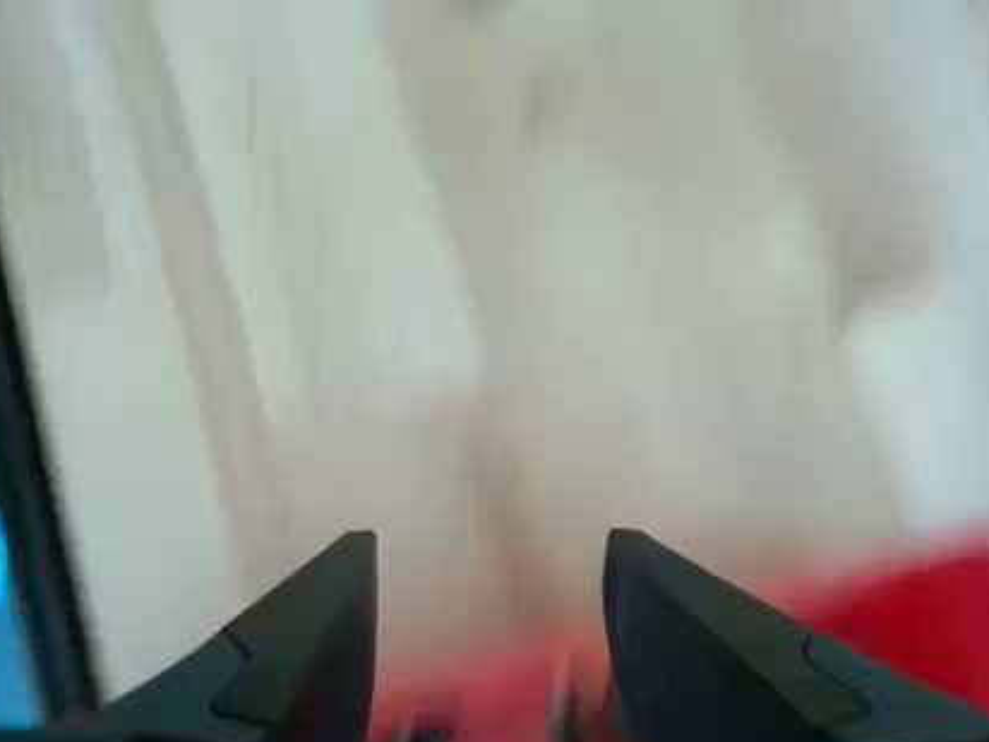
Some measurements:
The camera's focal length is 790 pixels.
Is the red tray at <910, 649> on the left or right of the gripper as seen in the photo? right
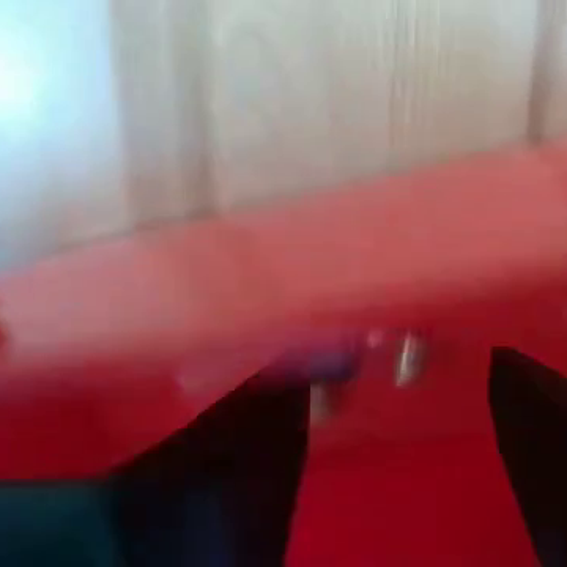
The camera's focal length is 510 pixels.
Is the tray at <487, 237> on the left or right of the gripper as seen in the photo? right
